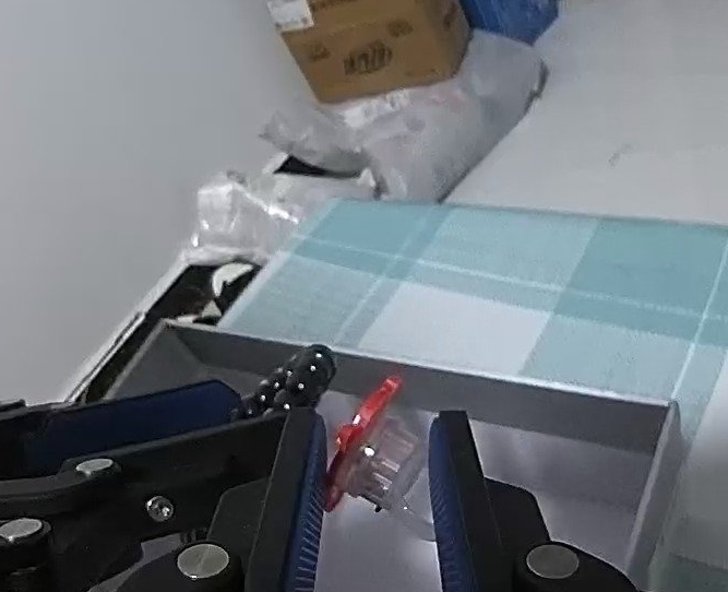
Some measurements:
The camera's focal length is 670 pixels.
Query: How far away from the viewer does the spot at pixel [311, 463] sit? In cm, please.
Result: ~10.3 centimetres
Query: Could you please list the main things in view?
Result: Red-and-clear plastic item, black beaded object, grey tray, checked cloth, plastic bags, cardboard box
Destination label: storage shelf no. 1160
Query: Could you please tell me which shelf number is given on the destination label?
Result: Shelf no. 1160
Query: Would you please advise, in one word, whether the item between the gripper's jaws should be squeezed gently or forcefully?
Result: Gently
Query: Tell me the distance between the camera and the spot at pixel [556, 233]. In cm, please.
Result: ~27.6 centimetres
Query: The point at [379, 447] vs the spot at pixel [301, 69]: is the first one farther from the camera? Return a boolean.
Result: false
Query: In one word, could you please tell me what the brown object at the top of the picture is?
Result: Box
